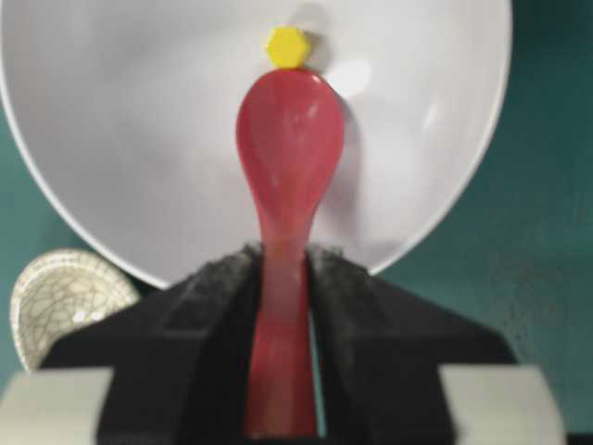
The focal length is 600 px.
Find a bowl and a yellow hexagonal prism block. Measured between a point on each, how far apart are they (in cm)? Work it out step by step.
Bowl: at (111, 139), depth ≈ 21.5 cm
Yellow hexagonal prism block: at (285, 48), depth ≈ 21.4 cm
Offset in the image plane ≈ 7.0 cm
Depth offset = 21.5 - 21.4 = 0.1 cm
Straight-line distance = √(offset in the image plane² + depth offset²) = √(7.0² + 0.1²) = 7.0 cm
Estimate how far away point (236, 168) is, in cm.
22.5
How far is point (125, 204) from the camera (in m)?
0.20
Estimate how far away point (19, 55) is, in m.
0.19
